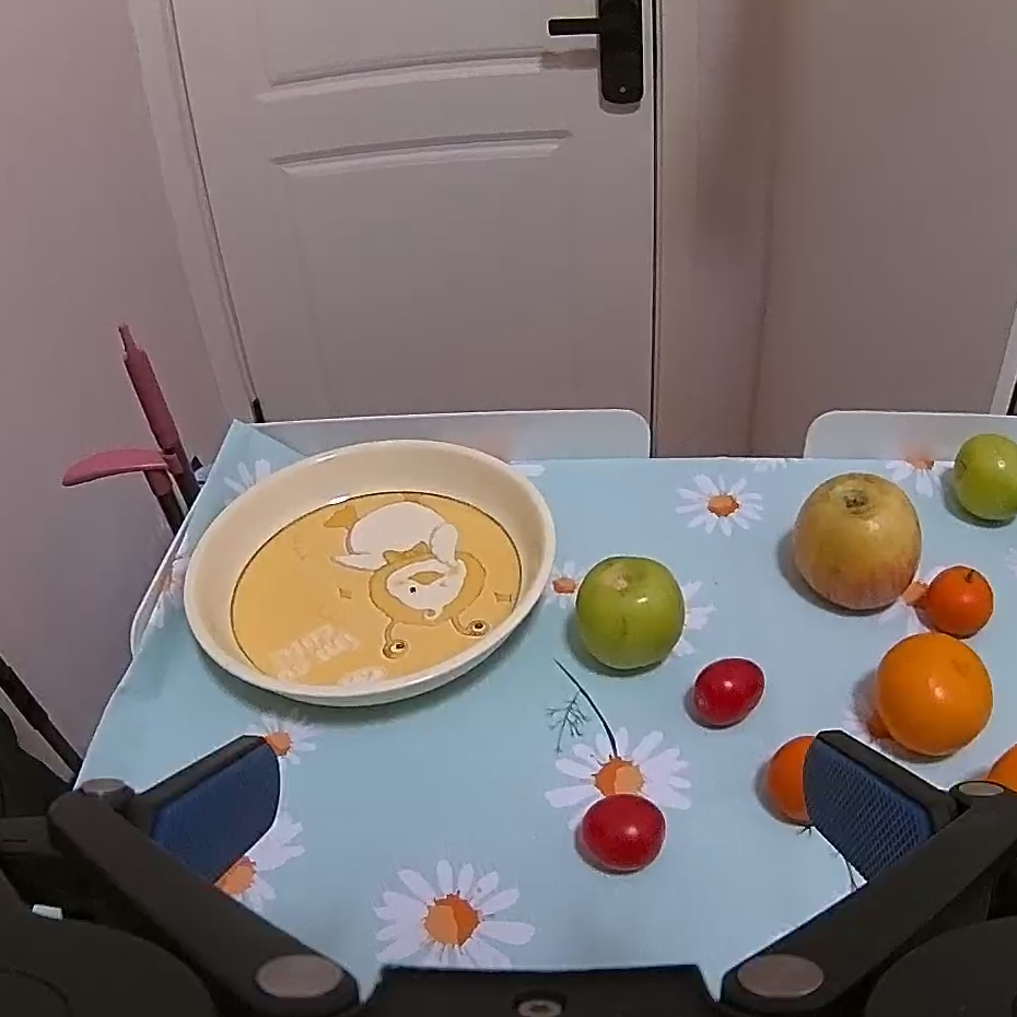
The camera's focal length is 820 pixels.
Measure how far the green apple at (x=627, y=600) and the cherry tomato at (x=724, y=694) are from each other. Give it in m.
They're about 0.062 meters apart.

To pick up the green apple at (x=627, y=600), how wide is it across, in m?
That'd be about 0.051 meters.

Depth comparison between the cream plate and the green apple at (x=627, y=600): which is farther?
I think the cream plate.

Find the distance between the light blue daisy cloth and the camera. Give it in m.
0.336 meters, roughly.

